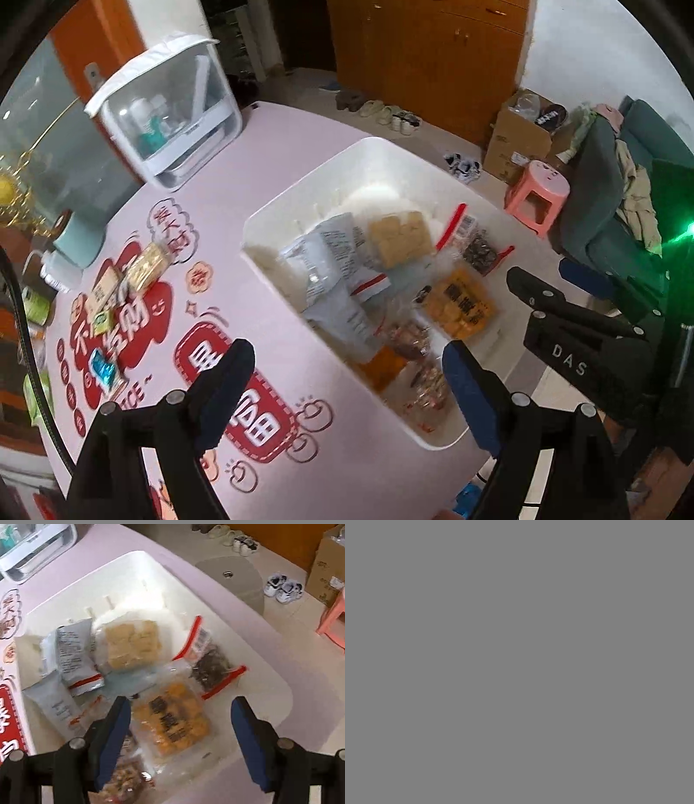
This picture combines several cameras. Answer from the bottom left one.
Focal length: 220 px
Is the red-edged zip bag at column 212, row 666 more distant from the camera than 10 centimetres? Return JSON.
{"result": true}
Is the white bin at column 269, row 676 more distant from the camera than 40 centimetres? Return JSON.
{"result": false}
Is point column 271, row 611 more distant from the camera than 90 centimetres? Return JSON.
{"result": true}
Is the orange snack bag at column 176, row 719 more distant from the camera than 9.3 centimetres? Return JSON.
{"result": true}
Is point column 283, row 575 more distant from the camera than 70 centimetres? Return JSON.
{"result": true}
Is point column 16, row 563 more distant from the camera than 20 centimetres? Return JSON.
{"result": true}
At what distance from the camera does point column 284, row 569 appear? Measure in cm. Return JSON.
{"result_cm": 137.8}
